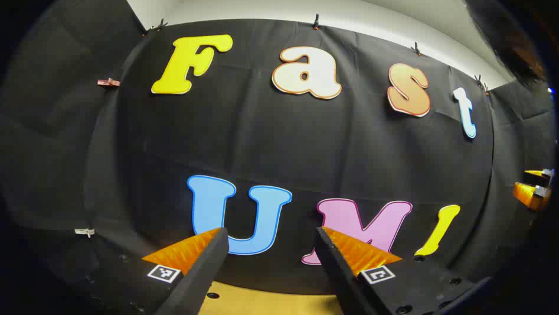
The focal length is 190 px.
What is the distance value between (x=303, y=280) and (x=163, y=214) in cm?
54.2

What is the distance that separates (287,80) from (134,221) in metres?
0.816

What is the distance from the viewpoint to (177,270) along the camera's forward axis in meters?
0.066

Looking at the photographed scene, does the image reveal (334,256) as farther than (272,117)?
No

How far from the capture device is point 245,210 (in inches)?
20.87

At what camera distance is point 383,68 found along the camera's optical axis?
0.573 metres

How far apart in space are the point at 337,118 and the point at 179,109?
50.6 cm

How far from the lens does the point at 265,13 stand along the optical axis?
677 mm

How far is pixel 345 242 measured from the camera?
0.362 feet

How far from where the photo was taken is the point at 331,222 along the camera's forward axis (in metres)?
0.510

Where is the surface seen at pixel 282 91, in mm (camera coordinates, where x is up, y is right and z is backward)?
(228, 10, -541)

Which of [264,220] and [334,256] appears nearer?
[334,256]

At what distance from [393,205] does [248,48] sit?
789 millimetres

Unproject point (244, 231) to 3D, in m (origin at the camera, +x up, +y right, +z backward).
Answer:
(-0.257, -0.105, -0.529)

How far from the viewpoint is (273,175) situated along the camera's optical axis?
0.528 metres

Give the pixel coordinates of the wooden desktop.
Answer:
(262, 311)

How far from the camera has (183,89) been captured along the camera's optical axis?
55.6 centimetres
